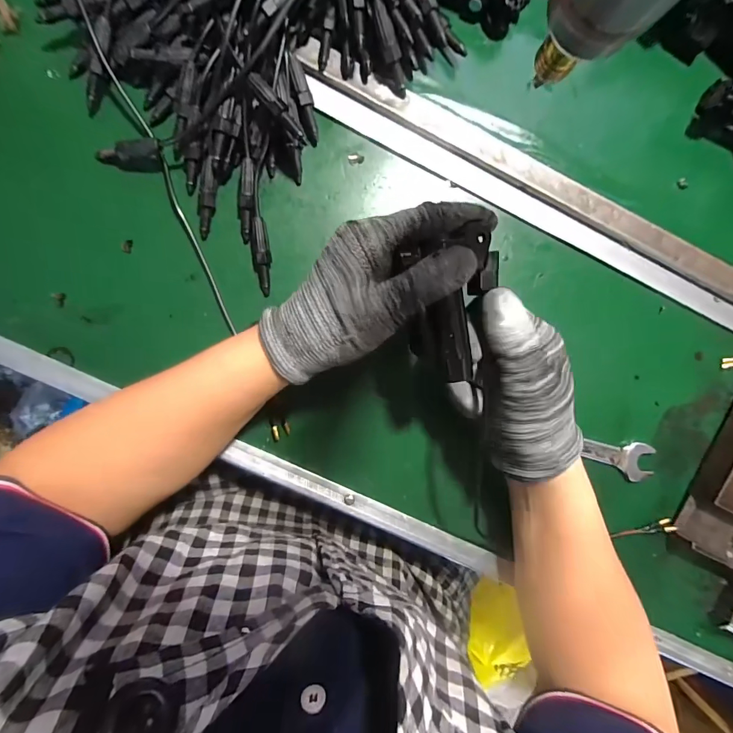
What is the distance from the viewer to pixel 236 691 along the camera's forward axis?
0.463ft

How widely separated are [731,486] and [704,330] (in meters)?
0.123

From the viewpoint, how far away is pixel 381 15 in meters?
0.257

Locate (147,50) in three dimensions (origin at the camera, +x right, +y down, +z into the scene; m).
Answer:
(-0.143, -0.207, 0.259)

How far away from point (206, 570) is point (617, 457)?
307 millimetres

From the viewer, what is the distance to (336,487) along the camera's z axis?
307mm

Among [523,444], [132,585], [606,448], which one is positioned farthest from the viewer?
[606,448]

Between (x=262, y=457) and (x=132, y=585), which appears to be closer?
(x=132, y=585)

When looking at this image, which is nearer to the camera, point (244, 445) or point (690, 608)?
point (244, 445)

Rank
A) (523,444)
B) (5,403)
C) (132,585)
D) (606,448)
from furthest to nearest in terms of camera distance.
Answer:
(5,403)
(606,448)
(523,444)
(132,585)

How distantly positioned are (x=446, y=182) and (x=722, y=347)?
26.2 centimetres

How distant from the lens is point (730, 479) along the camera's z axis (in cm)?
30.4

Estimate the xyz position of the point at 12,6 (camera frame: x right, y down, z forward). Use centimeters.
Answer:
(-24.2, -24.6, 27.0)

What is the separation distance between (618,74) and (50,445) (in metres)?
0.470

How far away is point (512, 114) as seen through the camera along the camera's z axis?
30.0cm

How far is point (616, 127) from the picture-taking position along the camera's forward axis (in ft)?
1.019

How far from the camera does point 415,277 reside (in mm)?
200

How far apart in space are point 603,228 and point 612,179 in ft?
0.139

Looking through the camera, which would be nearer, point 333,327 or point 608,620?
point 333,327

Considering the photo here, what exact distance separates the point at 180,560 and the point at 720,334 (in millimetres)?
425

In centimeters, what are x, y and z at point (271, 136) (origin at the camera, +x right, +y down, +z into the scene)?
(-6.7, -16.2, 27.8)

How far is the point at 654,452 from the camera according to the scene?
12.90 inches

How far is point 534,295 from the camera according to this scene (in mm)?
320
